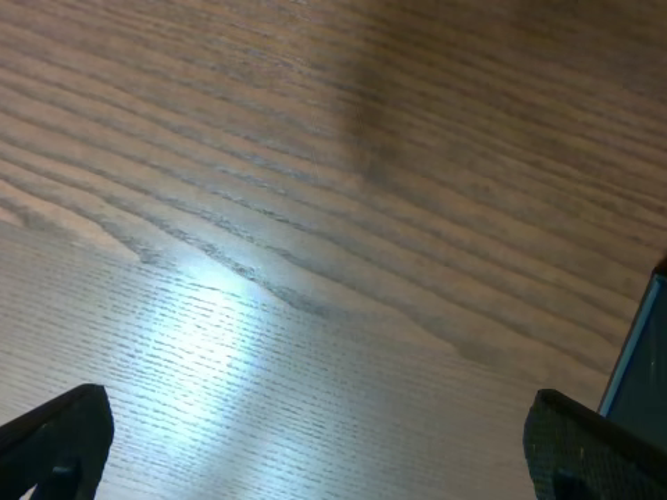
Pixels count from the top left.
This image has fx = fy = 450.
Say the depth of point (134,67). [meters] No need to be exact.

about 0.19 m

I want to know how far point (546,438) is from the camera. [meters] No need to be exact.

about 0.09 m

So how far away from us is point (27,428) in this picture, in meters? No need to be exact.

about 0.07 m

Point (446,52) closer than point (7,409)? Return a boolean.

true

What is the Euclidean distance between point (546,438) and point (27,428), in meters? No need to be exact.

about 0.09 m

